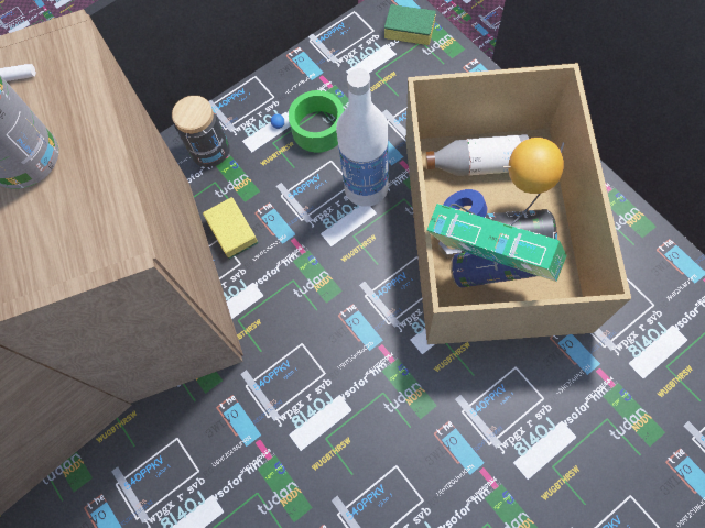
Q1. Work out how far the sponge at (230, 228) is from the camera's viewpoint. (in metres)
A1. 1.086 meters

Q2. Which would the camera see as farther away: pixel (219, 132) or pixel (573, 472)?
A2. Pixel (219, 132)

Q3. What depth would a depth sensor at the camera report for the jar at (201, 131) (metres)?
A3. 1.065 meters

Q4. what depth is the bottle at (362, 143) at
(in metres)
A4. 0.940 meters

